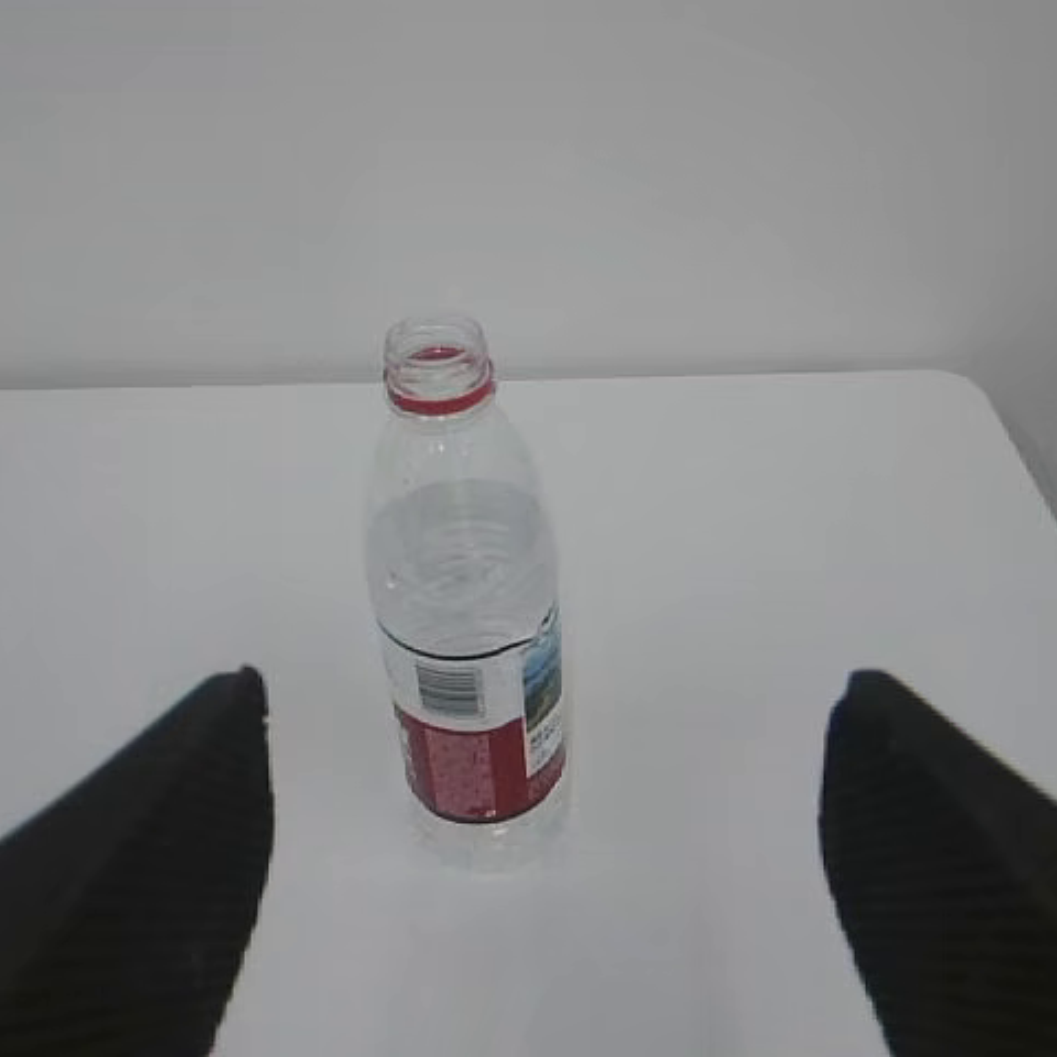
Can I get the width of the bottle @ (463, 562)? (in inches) 2.4 inches
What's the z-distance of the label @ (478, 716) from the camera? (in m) 0.366 meters
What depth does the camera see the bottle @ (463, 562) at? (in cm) 33.4 centimeters
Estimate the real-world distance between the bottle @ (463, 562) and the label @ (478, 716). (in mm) 63 millimeters
